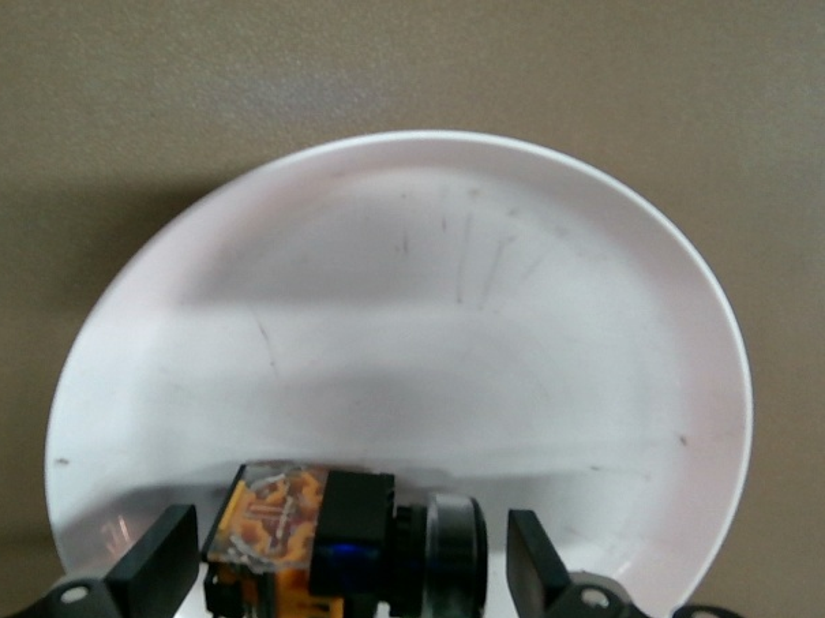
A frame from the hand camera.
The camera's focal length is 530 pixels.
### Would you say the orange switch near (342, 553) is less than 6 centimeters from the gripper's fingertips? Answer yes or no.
Yes

